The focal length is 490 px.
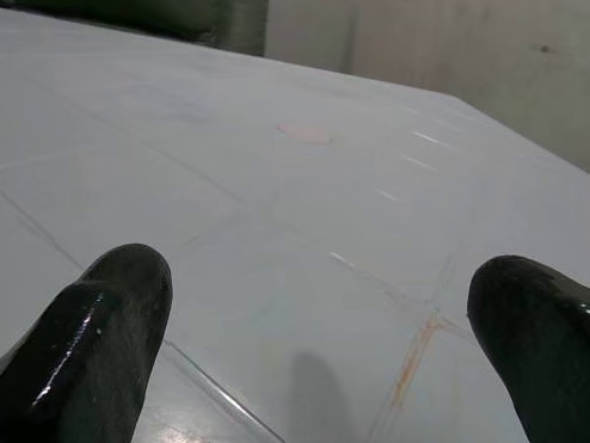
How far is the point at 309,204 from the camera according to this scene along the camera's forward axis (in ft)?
1.01

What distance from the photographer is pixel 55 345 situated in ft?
0.21

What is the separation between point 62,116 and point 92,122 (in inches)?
0.83

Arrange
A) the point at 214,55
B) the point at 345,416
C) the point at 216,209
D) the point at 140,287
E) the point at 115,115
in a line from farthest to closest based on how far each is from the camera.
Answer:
the point at 214,55 → the point at 115,115 → the point at 216,209 → the point at 345,416 → the point at 140,287

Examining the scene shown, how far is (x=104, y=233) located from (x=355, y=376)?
0.13 meters

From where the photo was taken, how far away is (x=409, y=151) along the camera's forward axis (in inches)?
19.06

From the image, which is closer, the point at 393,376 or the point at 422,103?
the point at 393,376

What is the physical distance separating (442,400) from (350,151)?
0.958ft

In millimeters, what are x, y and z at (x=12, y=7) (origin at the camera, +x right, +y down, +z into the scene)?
(-715, -542, 1224)

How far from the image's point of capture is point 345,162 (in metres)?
0.41

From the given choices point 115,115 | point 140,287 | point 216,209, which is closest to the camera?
point 140,287

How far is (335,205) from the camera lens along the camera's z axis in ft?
1.04

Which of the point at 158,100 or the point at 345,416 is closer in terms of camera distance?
the point at 345,416

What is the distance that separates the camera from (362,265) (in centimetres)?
25.1

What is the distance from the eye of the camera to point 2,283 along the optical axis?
0.18 metres

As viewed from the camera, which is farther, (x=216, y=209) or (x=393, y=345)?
(x=216, y=209)

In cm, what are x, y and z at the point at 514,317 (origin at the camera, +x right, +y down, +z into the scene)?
(4.0, 1.7, 8.7)

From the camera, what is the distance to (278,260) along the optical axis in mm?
237

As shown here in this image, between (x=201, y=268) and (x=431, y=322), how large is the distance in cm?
10.7

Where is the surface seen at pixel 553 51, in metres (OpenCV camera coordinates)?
(0.499, -0.327, 0.942)

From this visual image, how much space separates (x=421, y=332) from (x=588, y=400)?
14.6 centimetres

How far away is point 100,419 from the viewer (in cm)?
6.7

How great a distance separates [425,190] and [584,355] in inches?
13.02
